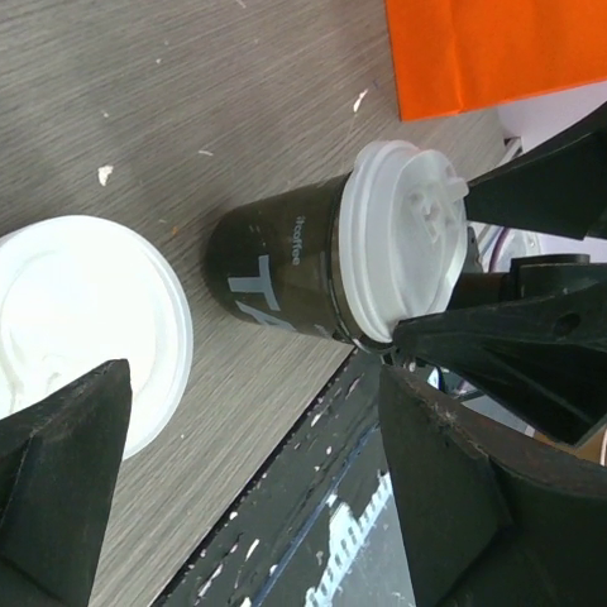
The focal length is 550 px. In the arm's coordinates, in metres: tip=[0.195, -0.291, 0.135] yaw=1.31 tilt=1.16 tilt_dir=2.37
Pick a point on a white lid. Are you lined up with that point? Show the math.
White lid: pixel (66, 300)
Where the gripper would land if lowered straight down: (44, 359)
Offset right in the image: about -0.010 m (as if seen from straight overhead; perspective puts the point's pixel right of the landing spot)
Offset up in the image: about 0.023 m
Image right, in the arm's axes = (cos(yaw), sin(yaw)) = (cos(1.31), sin(1.31)) = (0.258, 0.966)
Image up, in the arm's axes = (-sin(yaw), cos(yaw)) = (-0.966, 0.258)
Move = offset right * image right + offset up * image up = -0.010 * (0.258, 0.966) + 0.023 * (-0.966, 0.258) = (-0.025, -0.004) m
Target = tip + move = (0.195, -0.291) + (-0.025, -0.004) = (0.170, -0.295) m
Length of the move = sqrt((-0.025)^2 + (-0.004)^2) = 0.025 m
Lined up (within 0.02 m)? 0.025 >= 0.02, so no
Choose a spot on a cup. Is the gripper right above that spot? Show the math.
Cup: pixel (334, 258)
Where the gripper would land if lowered straight down: (44, 359)
Offset right in the image: about 0.070 m
Offset up in the image: about 0.040 m
Image right, in the arm's axes = (cos(yaw), sin(yaw)) = (cos(1.31), sin(1.31)) = (0.258, 0.966)
Image up, in the arm's axes = (-sin(yaw), cos(yaw)) = (-0.966, 0.258)
Move = offset right * image right + offset up * image up = 0.070 * (0.258, 0.966) + 0.040 * (-0.966, 0.258) = (-0.021, 0.078) m
Target = tip + move = (0.195, -0.291) + (-0.021, 0.078) = (0.174, -0.213) m
Length of the move = sqrt((-0.021)^2 + 0.078^2) = 0.081 m
Lined up (within 0.02 m)? 0.081 >= 0.02, so no
